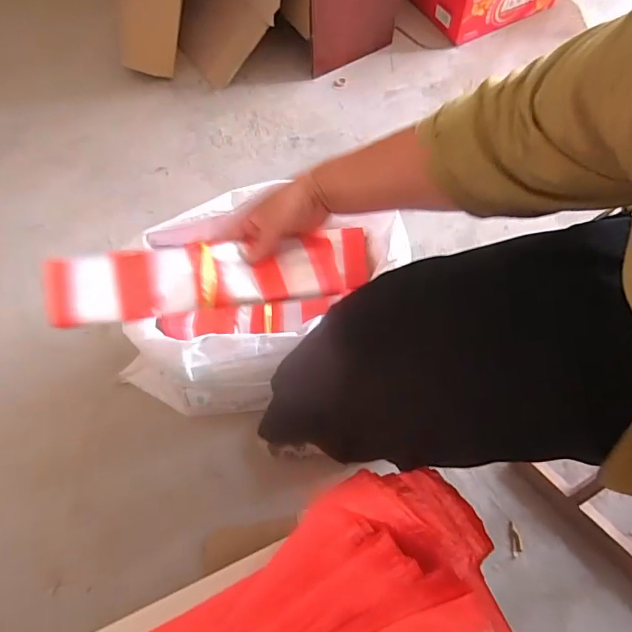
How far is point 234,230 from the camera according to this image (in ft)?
2.363

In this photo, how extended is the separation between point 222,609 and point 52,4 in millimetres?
1679

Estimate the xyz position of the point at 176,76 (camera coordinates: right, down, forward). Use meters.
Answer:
(-0.355, -0.611, 1.202)

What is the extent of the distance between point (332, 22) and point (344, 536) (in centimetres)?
113.5

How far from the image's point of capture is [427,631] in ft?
0.968

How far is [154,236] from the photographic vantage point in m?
0.696

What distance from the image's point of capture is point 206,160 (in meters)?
1.083

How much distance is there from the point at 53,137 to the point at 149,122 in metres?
0.250

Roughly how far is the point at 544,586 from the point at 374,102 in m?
1.041

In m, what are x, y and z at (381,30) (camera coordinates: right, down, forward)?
(0.166, -0.728, 1.201)

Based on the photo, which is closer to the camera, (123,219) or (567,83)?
(567,83)

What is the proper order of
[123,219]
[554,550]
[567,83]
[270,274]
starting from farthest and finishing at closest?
[123,219], [554,550], [270,274], [567,83]

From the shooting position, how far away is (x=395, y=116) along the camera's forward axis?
44.15 inches

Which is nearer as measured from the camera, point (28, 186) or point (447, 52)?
point (28, 186)

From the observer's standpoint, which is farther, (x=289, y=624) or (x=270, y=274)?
(x=270, y=274)

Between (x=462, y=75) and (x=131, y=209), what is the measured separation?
2.746 ft

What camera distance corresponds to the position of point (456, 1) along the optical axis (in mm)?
1141

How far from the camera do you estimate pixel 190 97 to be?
111.4cm

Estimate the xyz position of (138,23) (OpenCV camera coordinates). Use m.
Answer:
(-0.429, -0.708, 1.142)

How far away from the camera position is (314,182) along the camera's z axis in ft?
1.661

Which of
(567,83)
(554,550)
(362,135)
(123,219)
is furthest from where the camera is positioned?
(362,135)

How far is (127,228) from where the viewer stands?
3.229ft

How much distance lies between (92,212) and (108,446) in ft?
1.584
